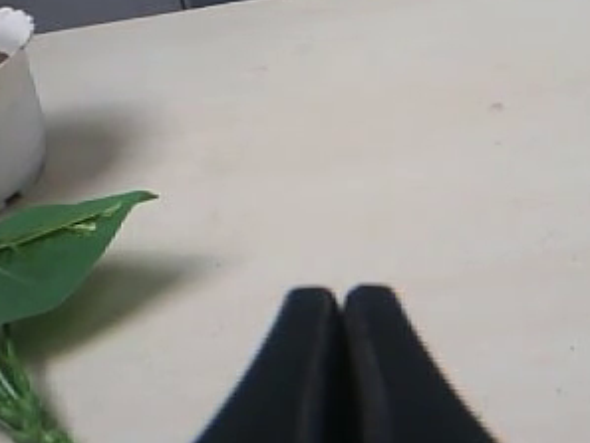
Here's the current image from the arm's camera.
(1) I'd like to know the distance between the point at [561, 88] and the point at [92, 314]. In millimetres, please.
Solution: about 276 millimeters
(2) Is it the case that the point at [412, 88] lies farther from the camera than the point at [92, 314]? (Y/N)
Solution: Y
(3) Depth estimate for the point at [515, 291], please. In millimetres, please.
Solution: about 416 millimeters
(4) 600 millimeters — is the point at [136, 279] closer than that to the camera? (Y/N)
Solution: Y
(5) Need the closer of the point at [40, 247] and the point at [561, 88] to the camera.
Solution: the point at [40, 247]
